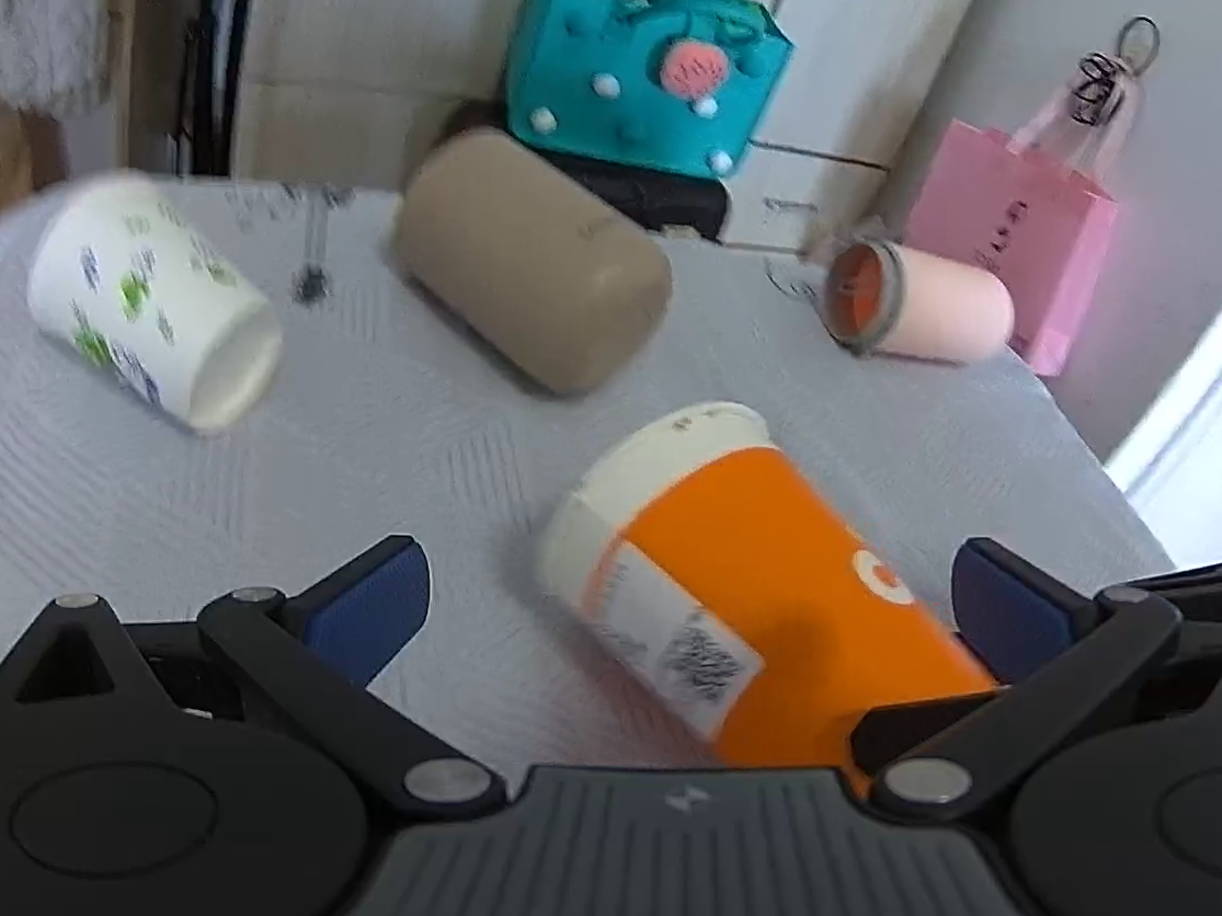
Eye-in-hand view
Query: Does the pink tumbler fail to be nearer the lens than the orange cup? Answer in JSON.
Result: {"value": "yes"}
Query: Horizontally speaking, is the pink tumbler between the orange cup and the right edge of the image? Answer in JSON.
Result: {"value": "yes"}
Query: Is the claim 'the orange cup is nearer the camera than the pink tumbler' false? Answer in JSON.
Result: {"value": "no"}
Query: Suppose I flip the picture like a mirror. Where does the orange cup land relative to the pink tumbler: left or right? Answer in JSON.
Result: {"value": "right"}
Query: To crop the orange cup out of the photo while keeping the pink tumbler, which edge should you trim from: bottom or top? Answer in JSON.
Result: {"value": "bottom"}
